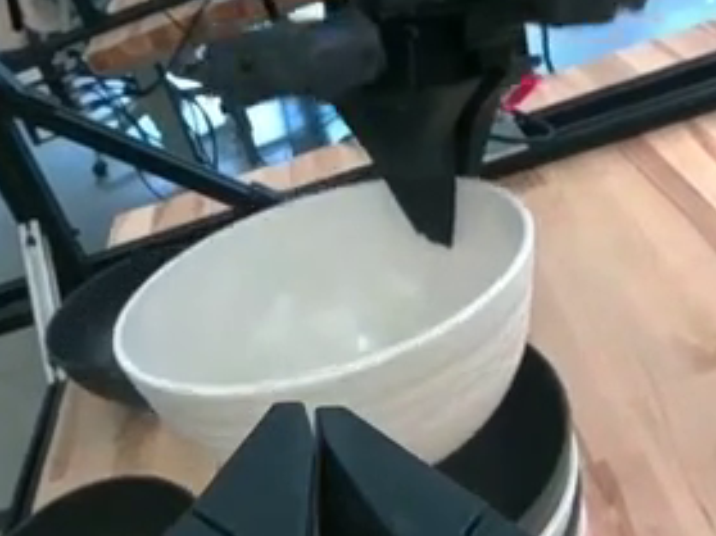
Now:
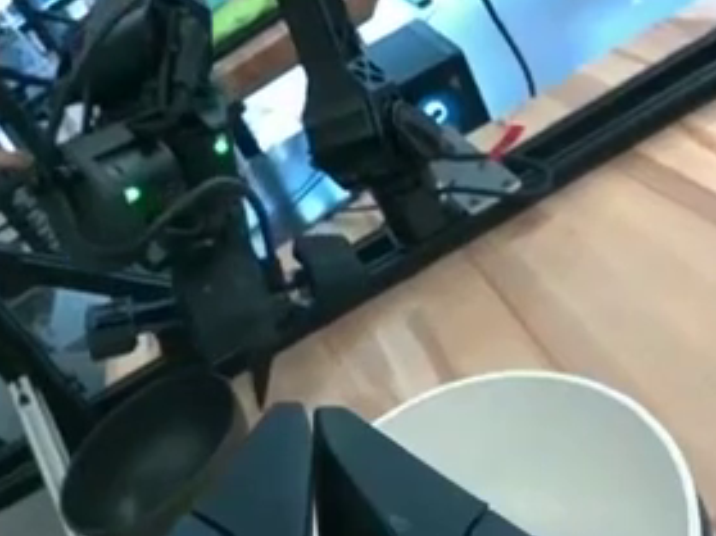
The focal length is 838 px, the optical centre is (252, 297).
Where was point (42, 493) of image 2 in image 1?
[30, 329]
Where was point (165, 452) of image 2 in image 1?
hidden
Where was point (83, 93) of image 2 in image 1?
out of view
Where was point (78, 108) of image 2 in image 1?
out of view
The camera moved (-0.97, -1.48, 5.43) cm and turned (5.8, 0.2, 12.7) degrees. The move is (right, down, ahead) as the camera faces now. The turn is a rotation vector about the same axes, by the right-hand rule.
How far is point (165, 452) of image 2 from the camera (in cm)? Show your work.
In image 1: hidden, so can't triangulate
Depth ≈ 64.7 cm
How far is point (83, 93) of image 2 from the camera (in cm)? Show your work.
In image 1: out of view, so can't triangulate
Depth ≈ 49.6 cm
